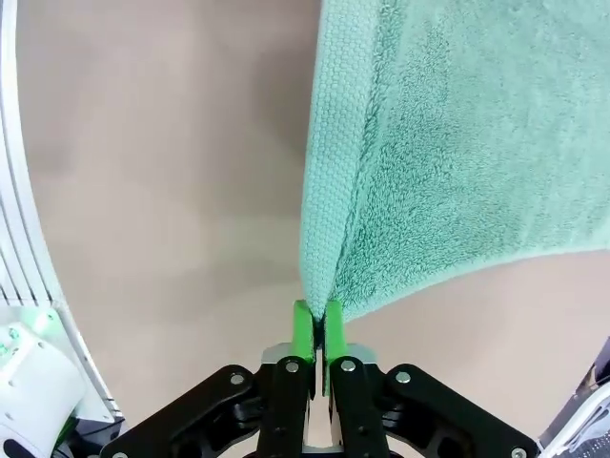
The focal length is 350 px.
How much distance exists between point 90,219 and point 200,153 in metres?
0.080

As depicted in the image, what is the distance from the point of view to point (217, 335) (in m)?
0.220

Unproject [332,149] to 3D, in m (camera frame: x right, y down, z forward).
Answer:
(0.009, -0.030, 0.120)

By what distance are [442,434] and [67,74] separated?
224 millimetres

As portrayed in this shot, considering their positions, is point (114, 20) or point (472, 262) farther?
point (472, 262)

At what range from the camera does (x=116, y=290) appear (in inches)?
7.75

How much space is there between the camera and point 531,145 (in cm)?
16.9

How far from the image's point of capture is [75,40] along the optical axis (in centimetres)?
13.1

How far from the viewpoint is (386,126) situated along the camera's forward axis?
0.518ft

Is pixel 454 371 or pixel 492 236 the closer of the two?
pixel 492 236

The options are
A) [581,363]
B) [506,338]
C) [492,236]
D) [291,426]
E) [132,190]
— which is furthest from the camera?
[581,363]

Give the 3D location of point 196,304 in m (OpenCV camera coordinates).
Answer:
(-0.069, 0.045, 0.208)

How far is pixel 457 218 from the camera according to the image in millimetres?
184

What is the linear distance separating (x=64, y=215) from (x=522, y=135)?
273 mm

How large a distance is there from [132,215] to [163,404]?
0.560 feet

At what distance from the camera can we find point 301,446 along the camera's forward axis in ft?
0.237

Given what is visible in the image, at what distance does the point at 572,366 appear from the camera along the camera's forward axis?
323mm

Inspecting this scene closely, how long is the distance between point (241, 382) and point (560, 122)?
219mm

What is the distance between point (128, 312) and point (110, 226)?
0.063 metres

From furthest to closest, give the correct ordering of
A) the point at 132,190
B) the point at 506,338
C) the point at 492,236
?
the point at 506,338, the point at 492,236, the point at 132,190

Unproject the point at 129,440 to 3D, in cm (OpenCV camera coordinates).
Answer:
(-4.6, 5.3, 7.0)

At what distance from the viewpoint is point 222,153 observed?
16.9cm

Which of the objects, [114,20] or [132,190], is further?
[132,190]
